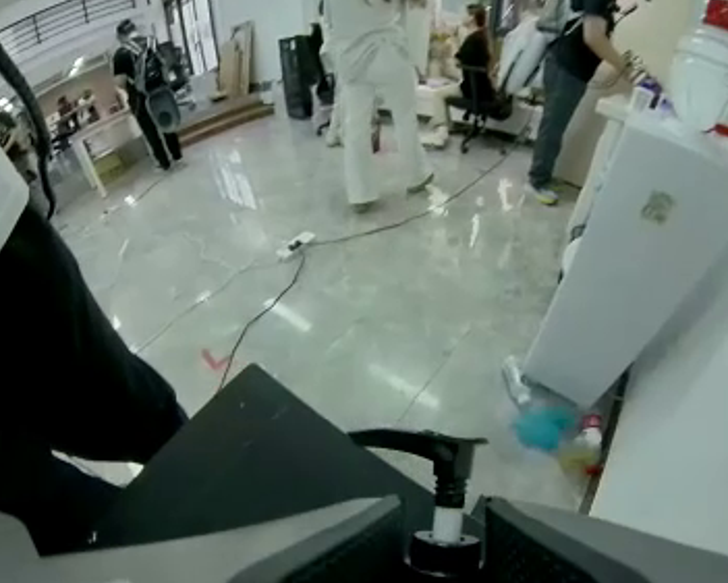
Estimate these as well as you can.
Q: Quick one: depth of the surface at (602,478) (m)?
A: Roughly 0.591 meters.
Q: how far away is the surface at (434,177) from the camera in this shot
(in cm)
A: Roughly 221.0 centimeters.
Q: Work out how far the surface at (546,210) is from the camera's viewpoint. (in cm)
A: Roughly 180.7 centimeters.
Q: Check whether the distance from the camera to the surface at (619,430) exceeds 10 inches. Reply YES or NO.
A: YES.
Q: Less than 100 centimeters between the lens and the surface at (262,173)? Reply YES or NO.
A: NO.
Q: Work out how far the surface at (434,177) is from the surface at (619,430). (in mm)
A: Roughly 2002 millimeters.
